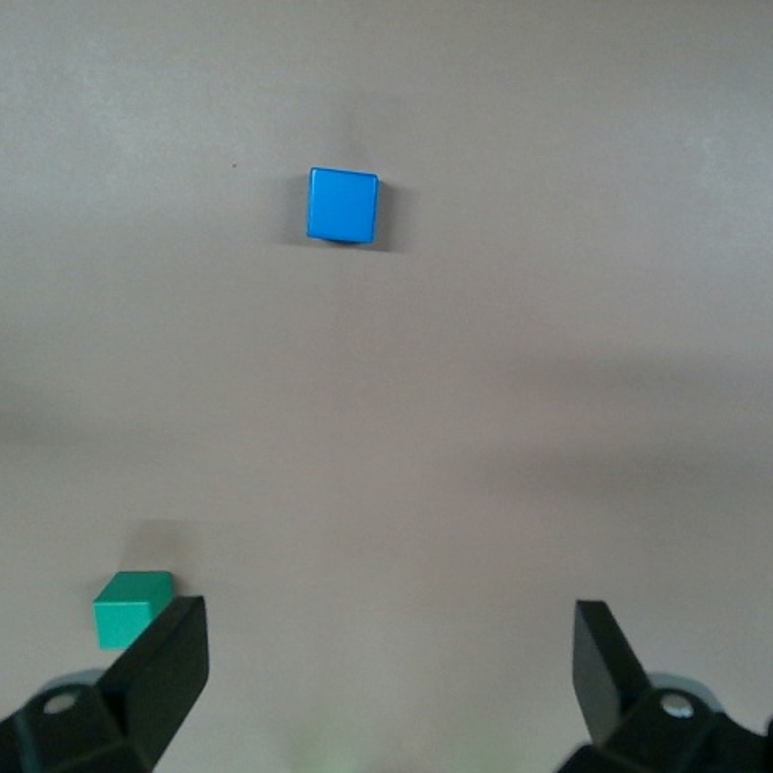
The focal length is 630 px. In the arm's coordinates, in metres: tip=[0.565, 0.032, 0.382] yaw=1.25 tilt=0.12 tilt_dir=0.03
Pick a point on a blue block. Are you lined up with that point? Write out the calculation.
Blue block: pixel (343, 197)
Going straight down, the gripper lands at: (402, 356)
Offset right in the image ≈ -0.040 m
Offset up in the image ≈ 0.129 m
Image right, in the arm's axes = (cos(yaw), sin(yaw)) = (cos(1.25), sin(1.25)) = (0.315, 0.949)
Image up, in the arm's axes = (-sin(yaw), cos(yaw)) = (-0.949, 0.315)
Move = offset right × image right + offset up × image up = -0.040 × (0.315, 0.949) + 0.129 × (-0.949, 0.315) = (-0.135, 0.003) m
New position = tip + move = (0.565, 0.032) + (-0.135, 0.003) = (0.430, 0.035) m
Distance to move = √((-0.135)² + 0.003²) = 0.135 m
Lined up (within 0.02 m)? 0.135 ≥ 0.02, so no
